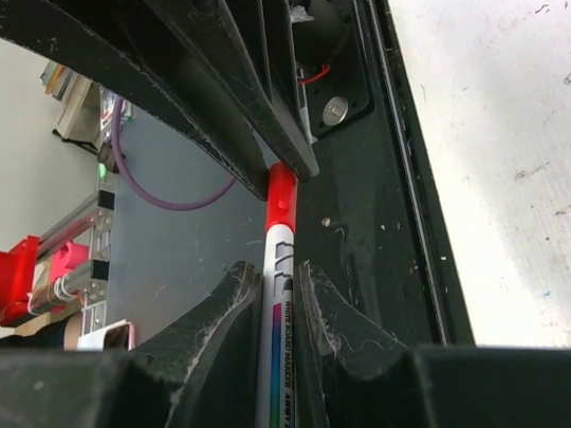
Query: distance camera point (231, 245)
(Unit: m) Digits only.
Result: 0.508
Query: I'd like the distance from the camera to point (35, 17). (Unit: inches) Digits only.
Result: 5.2
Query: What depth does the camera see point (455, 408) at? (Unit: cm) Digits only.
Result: 3.0
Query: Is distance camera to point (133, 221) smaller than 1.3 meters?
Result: Yes
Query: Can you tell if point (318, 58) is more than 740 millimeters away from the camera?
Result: No
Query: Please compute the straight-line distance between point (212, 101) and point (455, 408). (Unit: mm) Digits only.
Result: 162
